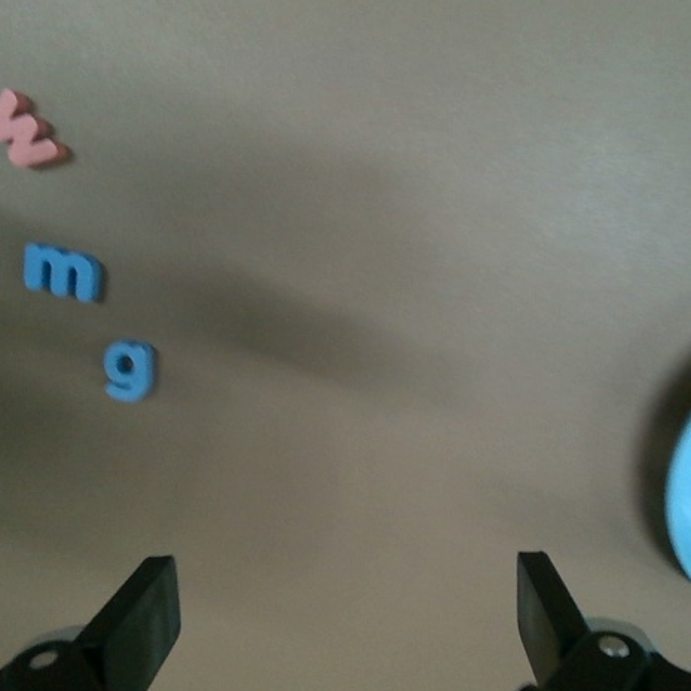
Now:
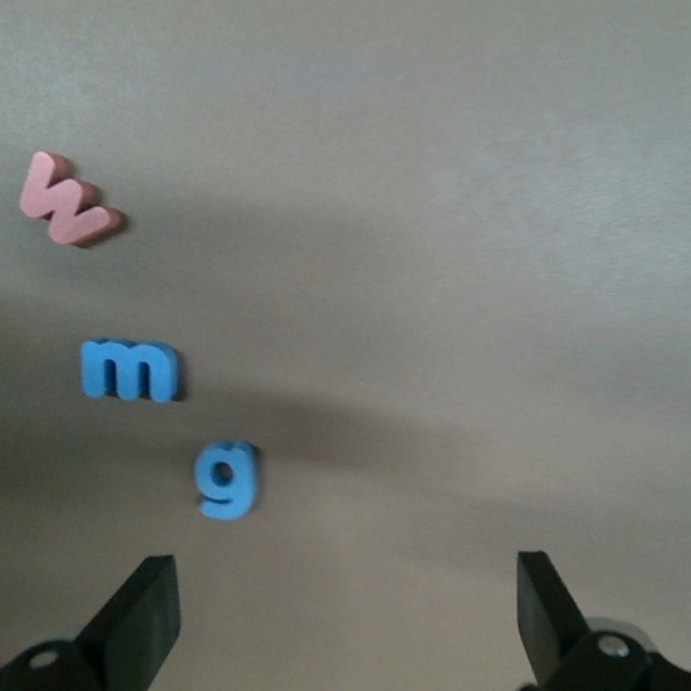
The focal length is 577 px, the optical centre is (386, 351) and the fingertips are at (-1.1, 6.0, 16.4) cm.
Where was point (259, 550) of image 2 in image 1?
[149, 430]
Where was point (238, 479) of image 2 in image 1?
[137, 371]
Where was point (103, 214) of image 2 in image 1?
[52, 147]
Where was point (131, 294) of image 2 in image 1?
[70, 213]
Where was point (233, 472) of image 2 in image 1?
[133, 365]
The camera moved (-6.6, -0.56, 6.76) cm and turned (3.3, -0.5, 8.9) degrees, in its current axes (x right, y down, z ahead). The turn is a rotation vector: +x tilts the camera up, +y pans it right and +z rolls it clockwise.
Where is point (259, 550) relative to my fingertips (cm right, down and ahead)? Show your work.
Same point in image 1: (149, 430)
Lens distortion: small
Without the rotation = (149, 430) rotated by (-3.3, 0.5, -8.9) degrees = (170, 499)
Disparity in x = 170 − 259 = -89 px
Pixels from centre = 170 − 386 = -216 px
Depth = (focal length × move right − pixels from centre × move ahead) ÷ disparity = (577 × (-6.6) − (-216) × 6.76) ÷ (-89) = (-3808.2 − (-1460.16)) ÷ (-89) = -2348.04 ÷ (-89) = 26.4 cm
Right of the camera = (x − centre x) × depth ÷ focal length = (259 − 386) × 26.4 ÷ 577 = -5.8 cm
Down from the camera = (y − centre y) × depth ÷ focal length = (550 − 351) × 26.4 ÷ 577 = 9.1 cm
From the fingertips = (right, down, depth) − fingertips = (-5.8, 9.1, 26.4) − (-1.1, 6.0, 16.4) = (-4.7, 3.1, 10.0) cm
Between the fingers? no
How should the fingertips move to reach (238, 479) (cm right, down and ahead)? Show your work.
Same point in image 1: (137, 371)
Lens distortion: small
Without the rotation = (137, 371) rotated by (-3.3, 0.5, -8.9) degrees = (150, 442)
Disparity in x = 150 − 238 = -88 px
Pixels from centre = 150 − 386 = -236 px
Depth = (focal length × move right − pixels from centre × move ahead) ÷ disparity = (577 × (-6.6) − (-236) × 6.76) ÷ (-88) = (-3808.2 − (-1595.36)) ÷ (-88) = -2212.84 ÷ (-88) = 25.1 cm
Right of the camera = (x − centre x) × depth ÷ focal length = (238 − 386) × 25.1 ÷ 577 = -6.4 cm
Down from the camera = (y − centre y) × depth ÷ focal length = (479 − 351) × 25.1 ÷ 577 = 5.6 cm
From the fingertips = (right, down, depth) − fingertips = (-6.4, 5.6, 25.1) − (-1.1, 6.0, 16.4) = (-5.3, -0.4, 8.7) cm
Between the fingers? no
